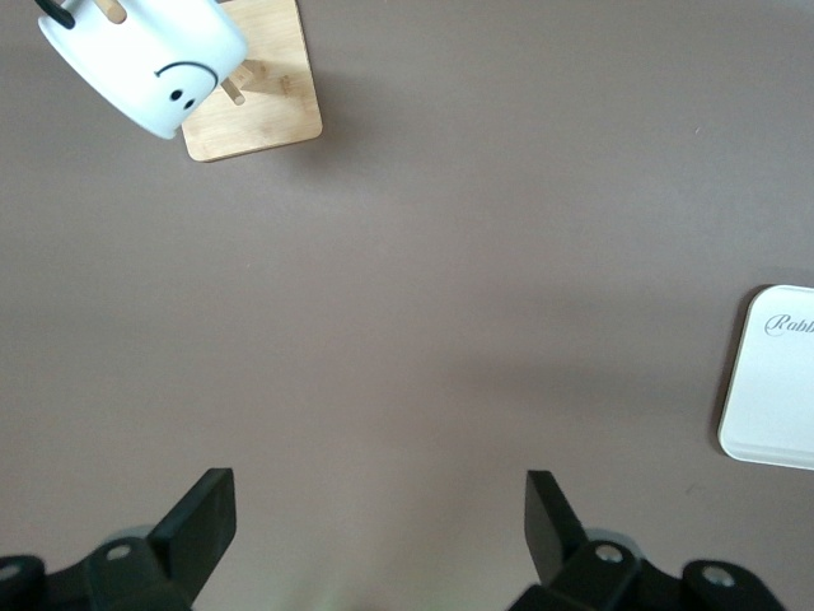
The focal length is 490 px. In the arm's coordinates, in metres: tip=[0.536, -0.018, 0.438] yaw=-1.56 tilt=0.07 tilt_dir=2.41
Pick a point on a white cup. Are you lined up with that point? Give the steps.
White cup: at (159, 63)
Spot straight below the gripper: (419, 311)
Offset right in the image ≈ -0.148 m
Offset up in the image ≈ 0.196 m
Image right, in the arm's axes = (cos(yaw), sin(yaw)) = (cos(-1.56), sin(-1.56)) = (0.011, -1.000)
Image up, in the arm's axes = (-sin(yaw), cos(yaw)) = (1.000, 0.011)
Move = offset right × image right + offset up × image up = -0.148 × (0.011, -1.000) + 0.196 × (1.000, 0.011) = (0.194, 0.150) m
Target = tip + move = (0.536, -0.018) + (0.194, 0.150) = (0.730, 0.132) m
Distance to move = √(0.194² + 0.150²) = 0.245 m
Lined up (within 0.02 m)? 0.245 ≥ 0.02, so no
